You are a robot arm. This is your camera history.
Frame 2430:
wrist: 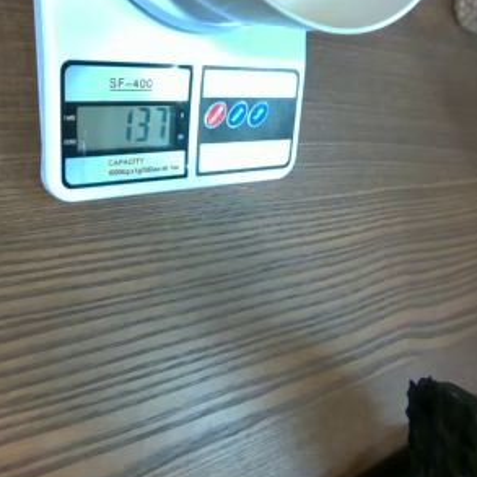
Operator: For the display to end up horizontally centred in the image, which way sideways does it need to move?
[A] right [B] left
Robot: A
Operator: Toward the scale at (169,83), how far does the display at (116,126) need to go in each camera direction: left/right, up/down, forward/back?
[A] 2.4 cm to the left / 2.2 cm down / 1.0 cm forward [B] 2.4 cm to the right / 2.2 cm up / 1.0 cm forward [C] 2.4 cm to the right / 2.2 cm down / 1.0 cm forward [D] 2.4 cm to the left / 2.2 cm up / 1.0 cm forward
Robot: B
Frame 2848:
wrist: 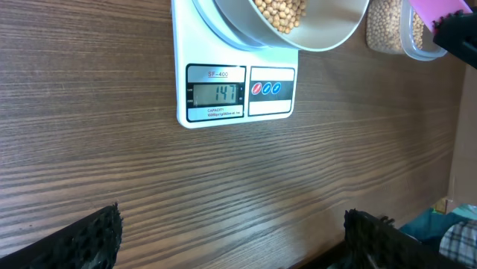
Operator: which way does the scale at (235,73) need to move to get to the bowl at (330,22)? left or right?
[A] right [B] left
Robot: A
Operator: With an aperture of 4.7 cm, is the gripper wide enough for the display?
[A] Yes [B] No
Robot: A
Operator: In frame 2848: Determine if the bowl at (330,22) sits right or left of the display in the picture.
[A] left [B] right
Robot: B
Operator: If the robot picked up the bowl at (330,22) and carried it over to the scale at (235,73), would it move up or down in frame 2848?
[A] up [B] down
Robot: B
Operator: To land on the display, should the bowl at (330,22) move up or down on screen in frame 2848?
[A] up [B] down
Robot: B
